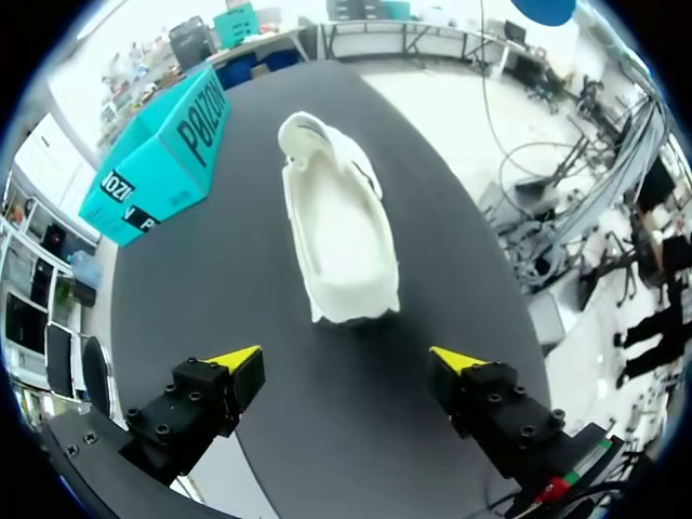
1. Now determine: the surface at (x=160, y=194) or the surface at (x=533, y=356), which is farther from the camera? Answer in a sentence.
Of the surface at (x=160, y=194) and the surface at (x=533, y=356), the camera is farther from the surface at (x=160, y=194).
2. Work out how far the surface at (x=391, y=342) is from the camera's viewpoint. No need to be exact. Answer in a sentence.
The surface at (x=391, y=342) has a depth from the camera of 0.23 m.
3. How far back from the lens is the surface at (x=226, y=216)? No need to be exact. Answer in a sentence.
The surface at (x=226, y=216) lies at roughly 0.32 m from the camera.
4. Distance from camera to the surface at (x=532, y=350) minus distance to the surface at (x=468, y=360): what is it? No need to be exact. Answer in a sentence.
The front-to-back separation from the surface at (x=468, y=360) back to the surface at (x=532, y=350) is 0.13 m.
